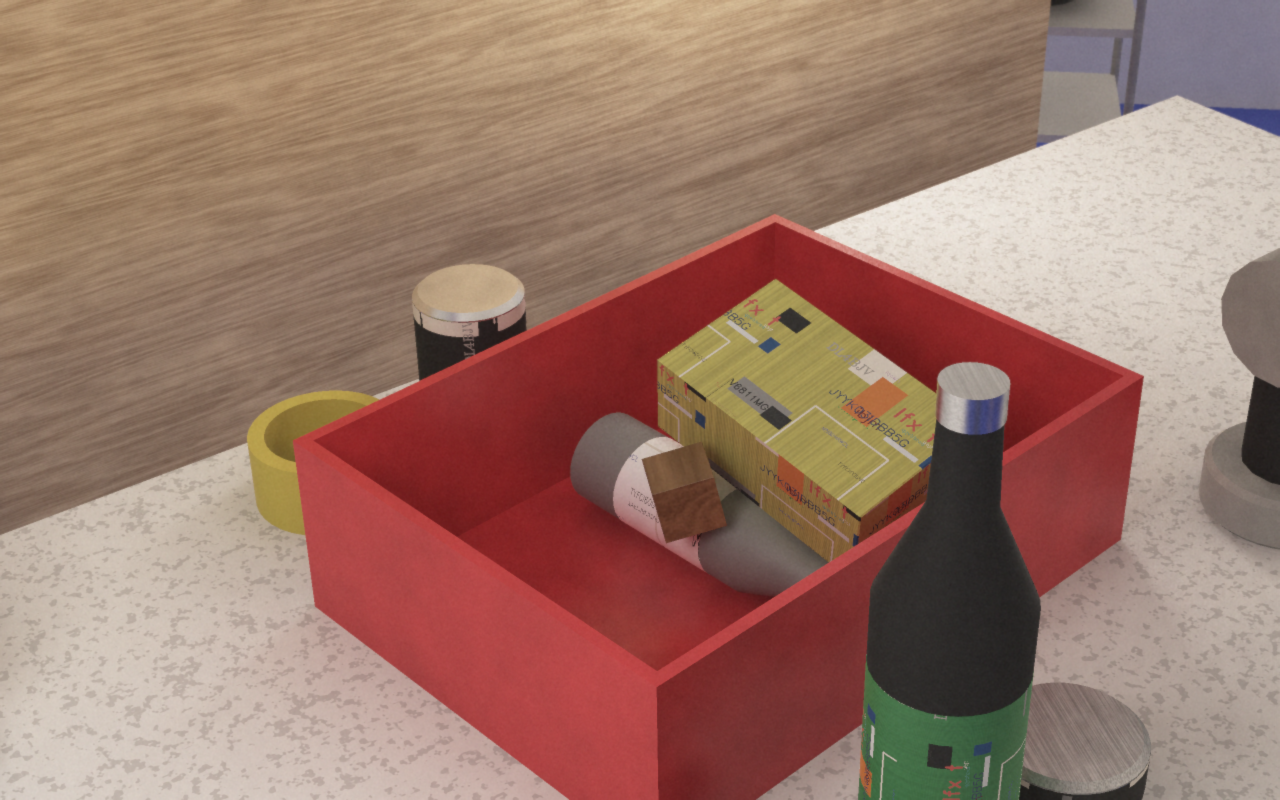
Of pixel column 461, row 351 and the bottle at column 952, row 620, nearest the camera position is the bottle at column 952, row 620.
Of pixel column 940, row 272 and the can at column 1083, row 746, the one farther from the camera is pixel column 940, row 272.
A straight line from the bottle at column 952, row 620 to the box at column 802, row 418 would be 29.2 cm long.
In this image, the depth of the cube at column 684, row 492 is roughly 112.3 cm.
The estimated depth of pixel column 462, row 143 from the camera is 155.6 cm.
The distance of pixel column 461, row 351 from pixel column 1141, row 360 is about 49.5 cm.
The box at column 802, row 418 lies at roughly 112.3 cm from the camera.
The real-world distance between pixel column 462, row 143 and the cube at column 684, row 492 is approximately 53.0 cm.
